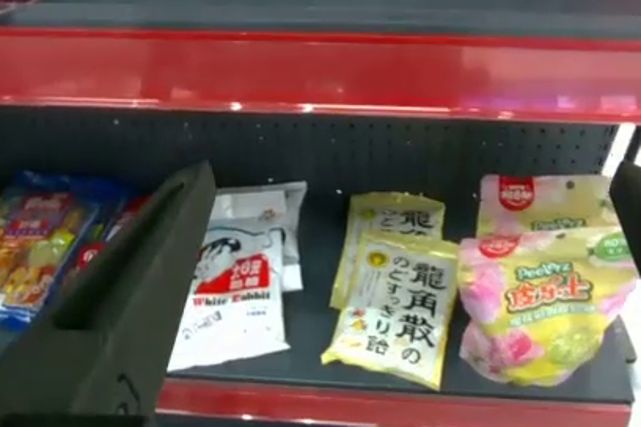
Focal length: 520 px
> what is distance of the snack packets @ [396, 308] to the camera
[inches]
Roughly 23.9 inches.
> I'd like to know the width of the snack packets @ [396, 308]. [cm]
Roughly 12.5 centimetres.
